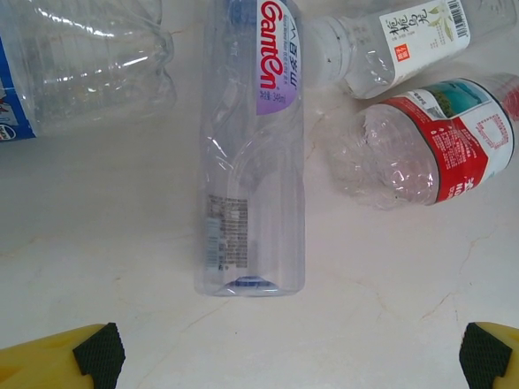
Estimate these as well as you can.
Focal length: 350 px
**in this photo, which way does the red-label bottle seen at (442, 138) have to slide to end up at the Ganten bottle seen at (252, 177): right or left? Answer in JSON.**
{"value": "left"}

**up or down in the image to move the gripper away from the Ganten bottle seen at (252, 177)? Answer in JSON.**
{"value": "down"}

